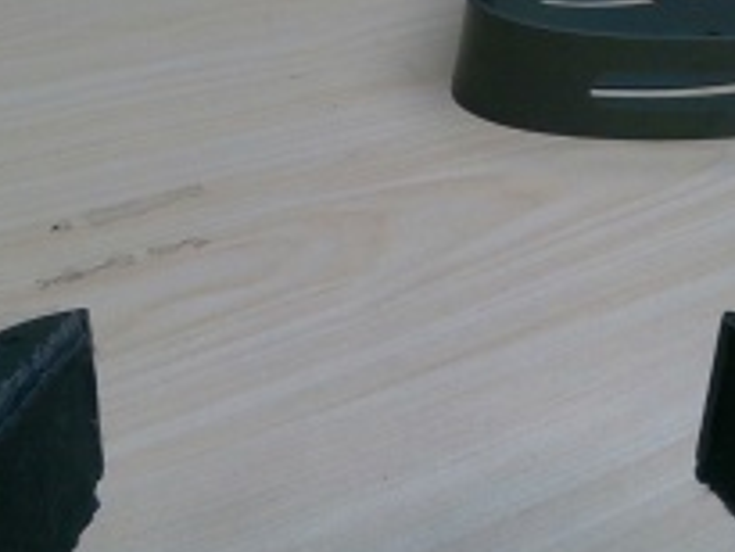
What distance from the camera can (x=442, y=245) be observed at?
248 mm

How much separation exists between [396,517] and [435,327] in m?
0.061

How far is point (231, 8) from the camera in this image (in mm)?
358

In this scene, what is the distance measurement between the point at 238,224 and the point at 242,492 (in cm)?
9.8

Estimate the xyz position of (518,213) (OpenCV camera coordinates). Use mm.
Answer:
(50, -21, 261)

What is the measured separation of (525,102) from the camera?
0.289 metres

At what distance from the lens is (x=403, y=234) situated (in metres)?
0.251

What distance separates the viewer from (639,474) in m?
0.191

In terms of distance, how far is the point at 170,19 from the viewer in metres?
0.350

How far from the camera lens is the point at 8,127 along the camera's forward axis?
0.287 m

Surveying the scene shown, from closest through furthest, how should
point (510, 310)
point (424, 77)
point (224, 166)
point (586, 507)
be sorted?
point (586, 507)
point (510, 310)
point (224, 166)
point (424, 77)

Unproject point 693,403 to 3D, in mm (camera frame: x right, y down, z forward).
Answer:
(86, 34, 208)

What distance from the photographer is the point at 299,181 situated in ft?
0.884

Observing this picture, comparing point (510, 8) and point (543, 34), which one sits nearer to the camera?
point (543, 34)

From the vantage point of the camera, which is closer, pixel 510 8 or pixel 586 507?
pixel 586 507

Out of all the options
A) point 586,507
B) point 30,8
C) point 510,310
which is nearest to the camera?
point 586,507

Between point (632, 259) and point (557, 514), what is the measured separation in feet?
0.315

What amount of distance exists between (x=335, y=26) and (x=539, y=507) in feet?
0.788

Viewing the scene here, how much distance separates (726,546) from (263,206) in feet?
0.543

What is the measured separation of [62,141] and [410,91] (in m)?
0.134

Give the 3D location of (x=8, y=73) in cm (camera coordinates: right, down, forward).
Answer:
(-14.6, -8.3, 31.4)

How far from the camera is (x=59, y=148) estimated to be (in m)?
0.278

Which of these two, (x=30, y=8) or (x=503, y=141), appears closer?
(x=503, y=141)
